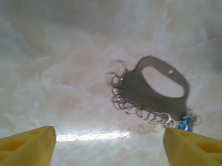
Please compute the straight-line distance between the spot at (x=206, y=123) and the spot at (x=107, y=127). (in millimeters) 222 mm
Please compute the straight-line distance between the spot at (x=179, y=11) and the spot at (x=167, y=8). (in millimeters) 24 mm
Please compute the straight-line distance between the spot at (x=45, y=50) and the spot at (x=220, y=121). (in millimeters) 369 mm
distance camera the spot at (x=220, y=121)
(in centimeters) 30 cm
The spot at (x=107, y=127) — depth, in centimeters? 20 cm
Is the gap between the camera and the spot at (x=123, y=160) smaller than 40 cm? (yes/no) Yes
